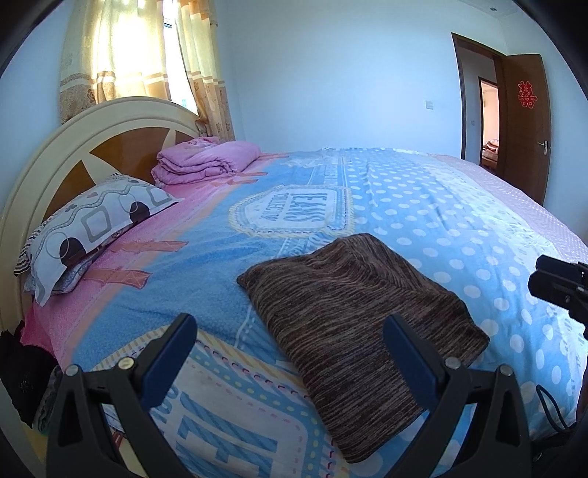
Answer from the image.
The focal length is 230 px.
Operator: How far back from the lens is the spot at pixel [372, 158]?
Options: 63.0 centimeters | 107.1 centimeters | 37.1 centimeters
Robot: 107.1 centimeters
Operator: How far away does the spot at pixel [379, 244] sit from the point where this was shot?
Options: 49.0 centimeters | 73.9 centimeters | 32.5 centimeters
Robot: 32.5 centimeters
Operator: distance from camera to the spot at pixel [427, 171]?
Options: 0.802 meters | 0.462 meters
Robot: 0.802 meters
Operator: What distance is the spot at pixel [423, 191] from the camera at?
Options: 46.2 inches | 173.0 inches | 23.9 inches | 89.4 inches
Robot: 23.9 inches
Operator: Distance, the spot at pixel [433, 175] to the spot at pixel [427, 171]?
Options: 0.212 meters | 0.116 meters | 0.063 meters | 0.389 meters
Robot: 0.063 meters
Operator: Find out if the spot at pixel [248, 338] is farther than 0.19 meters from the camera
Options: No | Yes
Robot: Yes
